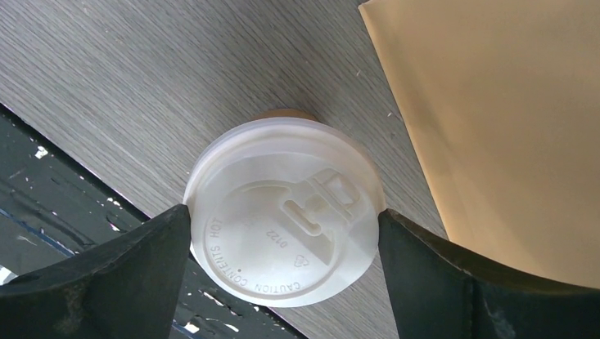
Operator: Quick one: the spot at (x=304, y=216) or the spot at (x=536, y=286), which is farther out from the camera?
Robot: The spot at (x=304, y=216)
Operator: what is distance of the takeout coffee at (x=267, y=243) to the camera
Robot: ~14.3 centimeters
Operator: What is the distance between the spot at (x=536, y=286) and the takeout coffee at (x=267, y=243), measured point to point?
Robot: ~9.6 centimeters
